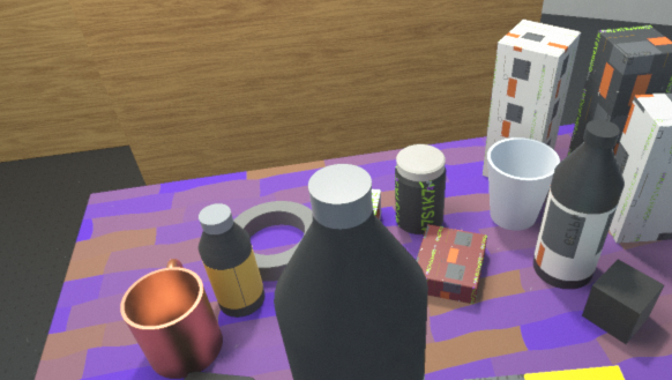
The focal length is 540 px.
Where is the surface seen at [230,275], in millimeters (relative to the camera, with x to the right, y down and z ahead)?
(-104, 86, 548)

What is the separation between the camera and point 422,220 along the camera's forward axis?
0.638 m

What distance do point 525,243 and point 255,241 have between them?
0.334 m

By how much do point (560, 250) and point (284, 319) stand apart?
367mm

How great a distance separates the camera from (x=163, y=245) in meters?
0.689

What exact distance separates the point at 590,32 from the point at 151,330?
106.28 inches

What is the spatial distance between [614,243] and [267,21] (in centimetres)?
64.3

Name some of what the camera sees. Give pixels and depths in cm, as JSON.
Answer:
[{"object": "bottle", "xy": [356, 338], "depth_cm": 27.0}, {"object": "jar", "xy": [419, 188], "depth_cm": 60.7}]

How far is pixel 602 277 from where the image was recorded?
1.697 ft

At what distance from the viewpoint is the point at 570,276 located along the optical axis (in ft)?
1.834

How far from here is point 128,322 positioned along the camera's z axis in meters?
0.496

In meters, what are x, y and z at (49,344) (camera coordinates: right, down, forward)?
(-0.296, 0.162, 0.588)

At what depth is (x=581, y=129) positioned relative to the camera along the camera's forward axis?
0.684m

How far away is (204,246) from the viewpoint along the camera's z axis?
0.536 meters

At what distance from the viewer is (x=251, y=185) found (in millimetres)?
768
